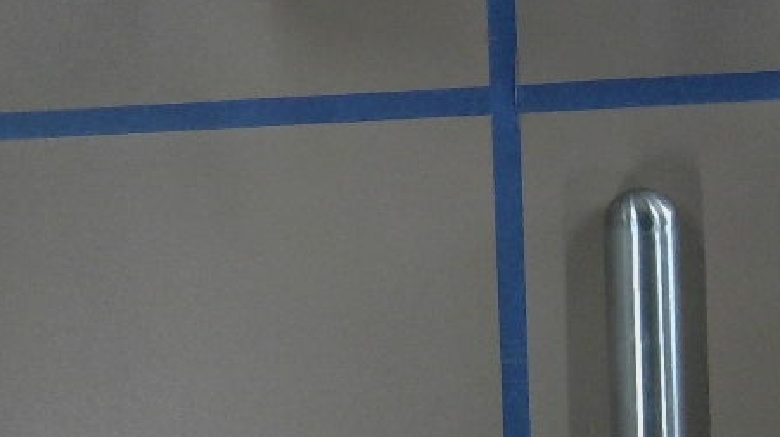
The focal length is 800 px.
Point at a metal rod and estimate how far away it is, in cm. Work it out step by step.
Position in the image: (644, 225)
Edge pixels: (614, 403), (682, 400)
Size in pixels = √((682 - 614)² + (403 - 400)²) = 68 px
True size ≈ 2.2 cm
Depth = focal length · true size / size in pixels = 800 · 2.2 / 68 = 25.9 cm
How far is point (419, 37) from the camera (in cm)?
27.9
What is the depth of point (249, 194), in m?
0.289
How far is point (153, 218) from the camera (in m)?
0.292
